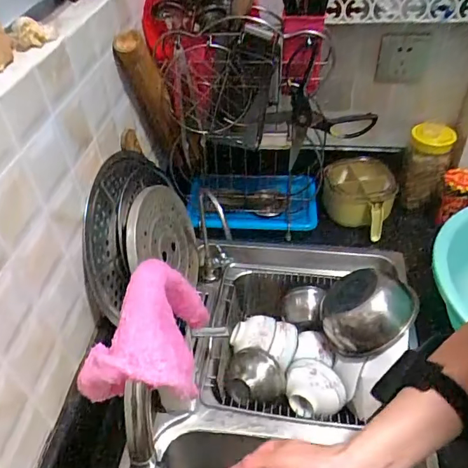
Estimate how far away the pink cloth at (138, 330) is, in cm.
41.4
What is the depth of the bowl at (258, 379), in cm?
76.3
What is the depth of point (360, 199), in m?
0.875
